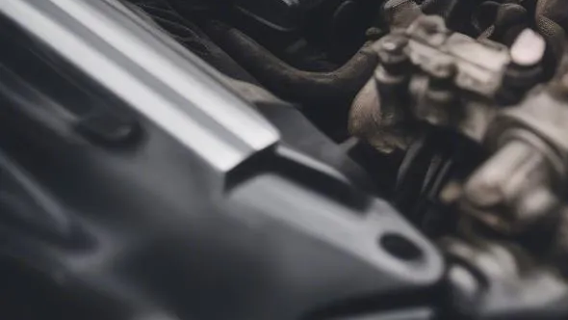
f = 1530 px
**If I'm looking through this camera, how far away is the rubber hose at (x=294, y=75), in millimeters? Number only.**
1335

